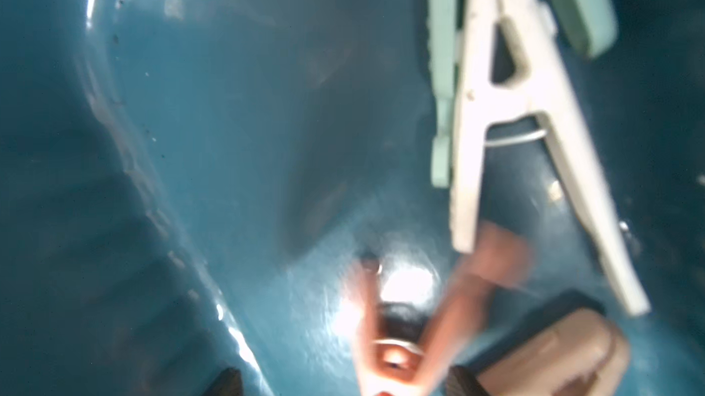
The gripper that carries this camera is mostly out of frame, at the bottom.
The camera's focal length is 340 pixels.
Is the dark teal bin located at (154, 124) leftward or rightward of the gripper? Left.
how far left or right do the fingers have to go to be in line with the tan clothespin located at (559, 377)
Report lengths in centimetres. 5.5 centimetres right.
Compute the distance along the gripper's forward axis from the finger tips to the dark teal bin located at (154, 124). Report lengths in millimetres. 45 millimetres.
